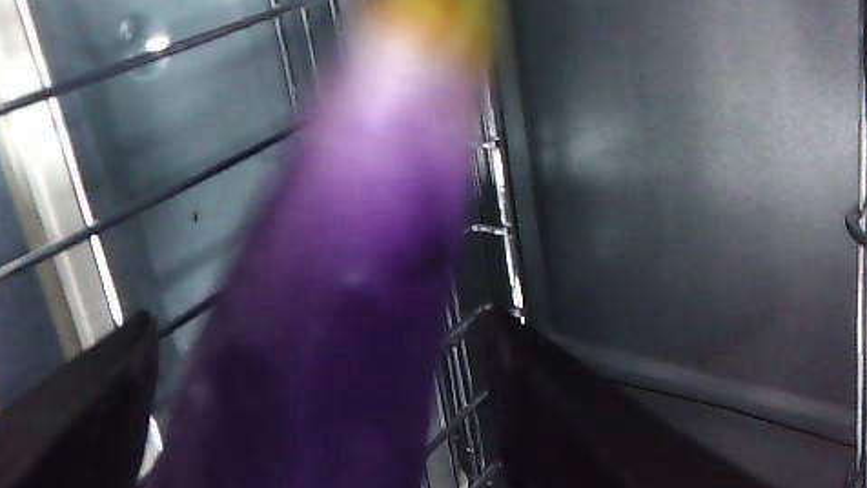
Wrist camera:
[INFO] the glossy purple eggplant at (332, 343) depth value: 4.8 inches
